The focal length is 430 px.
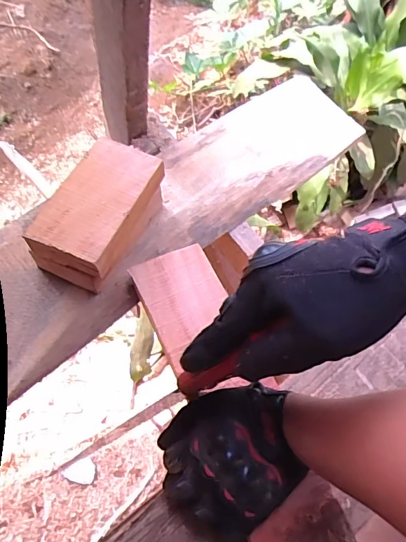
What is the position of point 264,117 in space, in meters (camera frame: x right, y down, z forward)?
(0.099, -0.246, 0.694)

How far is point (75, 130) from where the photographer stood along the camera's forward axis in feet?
7.713

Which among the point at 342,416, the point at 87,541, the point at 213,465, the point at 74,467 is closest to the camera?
the point at 342,416

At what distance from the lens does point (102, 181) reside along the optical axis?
19.60 inches

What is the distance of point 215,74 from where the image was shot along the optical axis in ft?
7.072

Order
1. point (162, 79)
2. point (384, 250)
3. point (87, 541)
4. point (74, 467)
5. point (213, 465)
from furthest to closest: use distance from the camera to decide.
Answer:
point (162, 79) > point (74, 467) > point (87, 541) > point (213, 465) > point (384, 250)

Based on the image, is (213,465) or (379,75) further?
(379,75)

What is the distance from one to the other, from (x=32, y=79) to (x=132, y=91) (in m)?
2.120

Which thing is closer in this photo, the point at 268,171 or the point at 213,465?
the point at 213,465

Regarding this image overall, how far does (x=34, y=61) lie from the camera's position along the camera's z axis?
2375 millimetres

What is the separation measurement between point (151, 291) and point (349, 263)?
27.7 cm

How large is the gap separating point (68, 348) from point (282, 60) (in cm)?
103.1

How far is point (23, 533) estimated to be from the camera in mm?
1031

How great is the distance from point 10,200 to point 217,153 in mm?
1821

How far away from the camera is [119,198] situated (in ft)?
1.604

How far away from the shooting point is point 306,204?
1021mm

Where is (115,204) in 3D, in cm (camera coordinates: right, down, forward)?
(-9.8, -7.4, 48.4)

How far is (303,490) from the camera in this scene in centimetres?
41.8

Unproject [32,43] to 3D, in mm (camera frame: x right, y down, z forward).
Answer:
(-955, -1276, 2426)

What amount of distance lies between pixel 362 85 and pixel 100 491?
3.939ft

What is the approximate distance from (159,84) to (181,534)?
228.5 centimetres

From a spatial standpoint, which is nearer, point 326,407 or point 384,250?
point 384,250

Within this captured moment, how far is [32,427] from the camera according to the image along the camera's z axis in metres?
1.321
